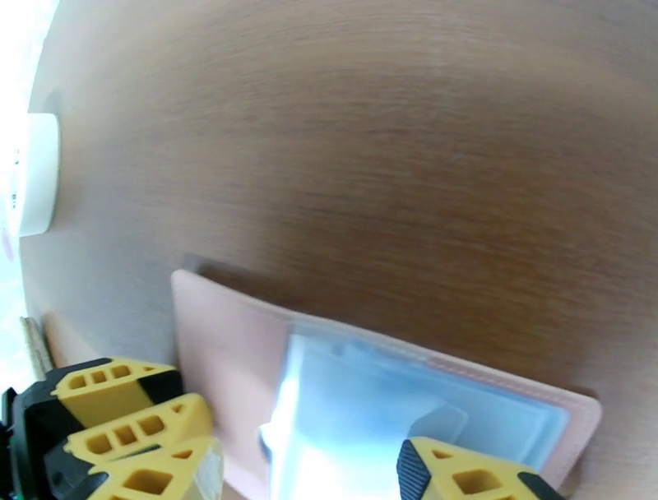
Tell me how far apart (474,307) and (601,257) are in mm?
40

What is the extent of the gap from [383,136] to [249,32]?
7.0 centimetres

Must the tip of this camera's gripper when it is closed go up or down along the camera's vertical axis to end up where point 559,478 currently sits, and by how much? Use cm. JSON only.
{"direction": "down", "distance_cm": 1.8}

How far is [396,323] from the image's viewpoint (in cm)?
9.8

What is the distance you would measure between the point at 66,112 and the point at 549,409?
1.131 ft

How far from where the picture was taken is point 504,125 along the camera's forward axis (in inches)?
2.89

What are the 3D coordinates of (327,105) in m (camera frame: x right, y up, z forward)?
(0.001, 0.050, 0.096)

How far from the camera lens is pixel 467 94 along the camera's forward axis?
0.250ft

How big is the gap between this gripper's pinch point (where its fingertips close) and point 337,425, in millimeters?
23

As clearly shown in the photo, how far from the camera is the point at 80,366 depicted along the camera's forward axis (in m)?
0.128

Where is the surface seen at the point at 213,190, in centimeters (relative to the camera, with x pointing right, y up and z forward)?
(-4.1, 3.1, 12.3)

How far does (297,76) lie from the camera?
3.86 inches

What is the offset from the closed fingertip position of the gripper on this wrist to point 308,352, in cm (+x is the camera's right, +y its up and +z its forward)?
(-0.7, 2.3, 2.4)

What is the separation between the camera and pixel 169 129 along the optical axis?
130 mm

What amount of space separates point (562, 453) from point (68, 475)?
154 millimetres

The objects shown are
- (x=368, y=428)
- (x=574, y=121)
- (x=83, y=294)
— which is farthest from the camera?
(x=83, y=294)

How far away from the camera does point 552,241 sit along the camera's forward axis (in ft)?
0.240

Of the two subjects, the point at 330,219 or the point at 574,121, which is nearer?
the point at 574,121

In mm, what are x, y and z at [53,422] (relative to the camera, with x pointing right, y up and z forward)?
(-115, -63, 99)

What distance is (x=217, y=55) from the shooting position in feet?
0.366

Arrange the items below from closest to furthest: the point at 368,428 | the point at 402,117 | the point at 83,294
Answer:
the point at 402,117
the point at 368,428
the point at 83,294

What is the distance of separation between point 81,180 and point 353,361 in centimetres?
21.1

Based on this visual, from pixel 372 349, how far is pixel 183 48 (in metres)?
0.147

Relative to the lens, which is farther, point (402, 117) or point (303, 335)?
point (303, 335)

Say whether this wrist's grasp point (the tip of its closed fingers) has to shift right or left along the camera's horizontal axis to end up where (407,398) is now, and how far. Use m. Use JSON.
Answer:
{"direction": "right", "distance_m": 0.023}

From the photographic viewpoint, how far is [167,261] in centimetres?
14.4

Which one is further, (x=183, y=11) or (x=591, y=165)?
(x=183, y=11)
